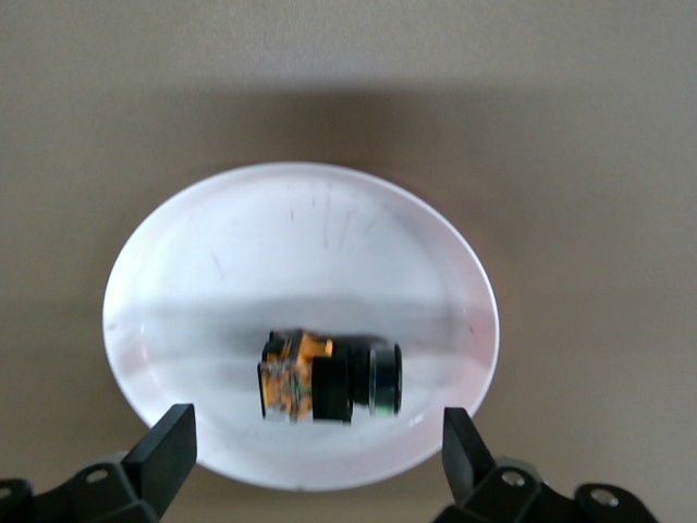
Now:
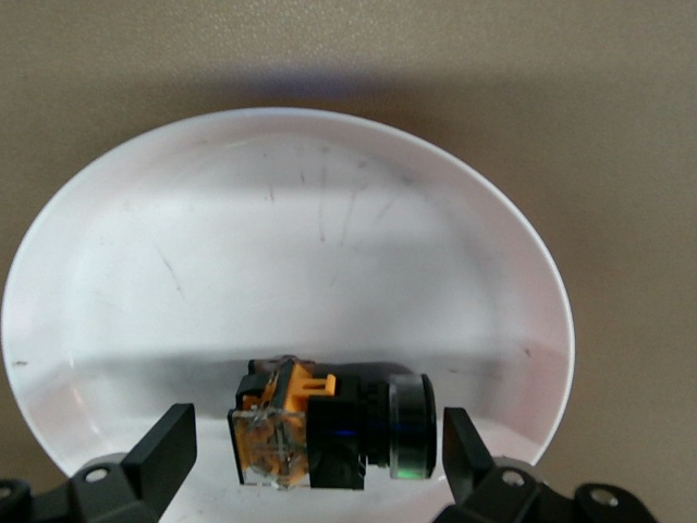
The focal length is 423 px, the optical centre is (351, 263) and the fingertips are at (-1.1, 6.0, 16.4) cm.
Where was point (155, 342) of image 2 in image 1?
[202, 314]
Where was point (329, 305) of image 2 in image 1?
[329, 291]
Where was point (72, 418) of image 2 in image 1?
[140, 369]
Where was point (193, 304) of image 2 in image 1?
[231, 288]
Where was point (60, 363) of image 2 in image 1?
[135, 328]
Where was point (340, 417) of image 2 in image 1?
[335, 372]
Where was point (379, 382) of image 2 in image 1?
[363, 348]
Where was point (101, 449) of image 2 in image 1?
[159, 395]
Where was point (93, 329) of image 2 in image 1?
[159, 305]
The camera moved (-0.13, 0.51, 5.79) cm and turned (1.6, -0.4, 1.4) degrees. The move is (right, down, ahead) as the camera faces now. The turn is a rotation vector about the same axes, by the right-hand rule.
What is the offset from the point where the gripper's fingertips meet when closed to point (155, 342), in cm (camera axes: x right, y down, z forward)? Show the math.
Match in image 1: (202, 314)
Lens distortion: small
With the camera's turn undone = (202, 314) rotated by (-1.6, 0.4, -1.4) degrees = (206, 329)
Shift in x = 206 - 155 = 51 px
Pixels from centre = 206 - 351 = -145 px
Depth = (focal length * move right - pixels from centre * move ahead) / shift = (423 * (-0.13) - (-145) * 5.79) / 51 = (-54.99 - (-839.55)) / 51 = 784.56 / 51 = 15.4 cm
Right of the camera = (x - centre x) * depth / focal length = (155 - 351) * 15.4 / 423 = -7.1 cm
Down from the camera = (y - centre y) * depth / focal length = (342 - 263) * 15.4 / 423 = 2.9 cm
From the fingertips = (right, down, depth) - fingertips = (-7.1, 2.9, 15.4) - (-1.1, 6.0, 16.4) = (-6.0, -3.1, -1.0) cm
Is that point where the fingertips would close? no
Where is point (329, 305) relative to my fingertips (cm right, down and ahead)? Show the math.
Match in image 1: (329, 291)
Lens distortion: small
With the camera's turn undone = (329, 291) rotated by (-1.6, 0.4, -1.4) degrees = (333, 303)
Shift in x = 333 - 329 = 4 px, too small to triangulate
Depth by eye ~ 14.7 cm
Right of the camera = (x - centre x) * depth / focal length = (329 - 351) * 14.7 / 423 = -0.8 cm
Down from the camera = (y - centre y) * depth / focal length = (305 - 263) * 14.7 / 423 = 1.5 cm
From the fingertips = (right, down, depth) - fingertips = (-0.8, 1.5, 14.7) - (-1.1, 6.0, 16.4) = (0.3, -4.5, -1.7) cm
Is that point where the fingertips would close? no
